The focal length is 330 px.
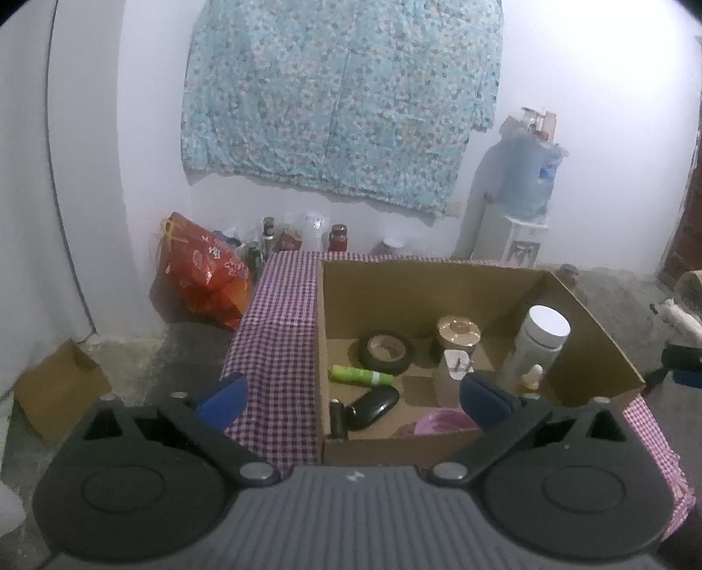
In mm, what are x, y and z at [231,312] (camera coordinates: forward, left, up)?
(1056, 416, -42)

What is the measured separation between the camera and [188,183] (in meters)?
1.262

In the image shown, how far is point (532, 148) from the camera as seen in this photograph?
45.94 inches

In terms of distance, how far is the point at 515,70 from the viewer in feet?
3.684

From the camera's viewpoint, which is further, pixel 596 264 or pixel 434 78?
pixel 596 264

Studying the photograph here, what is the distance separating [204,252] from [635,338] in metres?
2.113

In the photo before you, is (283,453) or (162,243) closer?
(283,453)

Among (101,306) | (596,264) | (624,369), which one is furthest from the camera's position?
(596,264)

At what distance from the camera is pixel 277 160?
129.1 cm

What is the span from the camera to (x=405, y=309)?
1.320 feet

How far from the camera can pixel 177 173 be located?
112.0cm

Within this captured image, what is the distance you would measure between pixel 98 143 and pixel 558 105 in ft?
6.287

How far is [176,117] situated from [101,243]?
0.588m

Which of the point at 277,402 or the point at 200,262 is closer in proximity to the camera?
the point at 277,402

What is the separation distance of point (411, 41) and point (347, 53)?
27.3 centimetres

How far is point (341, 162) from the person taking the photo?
133.2 cm

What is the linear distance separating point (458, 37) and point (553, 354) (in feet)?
4.636

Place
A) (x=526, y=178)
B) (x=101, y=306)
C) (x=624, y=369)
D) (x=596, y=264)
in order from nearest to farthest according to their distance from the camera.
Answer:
(x=624, y=369), (x=101, y=306), (x=526, y=178), (x=596, y=264)

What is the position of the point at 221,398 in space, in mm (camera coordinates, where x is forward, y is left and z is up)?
(104, 46, -34)

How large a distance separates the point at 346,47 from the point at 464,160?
729 millimetres

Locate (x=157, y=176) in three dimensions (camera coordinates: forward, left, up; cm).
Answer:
(94.3, 69.2, 43.2)

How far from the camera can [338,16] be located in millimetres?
958

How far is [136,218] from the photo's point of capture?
83.1 centimetres
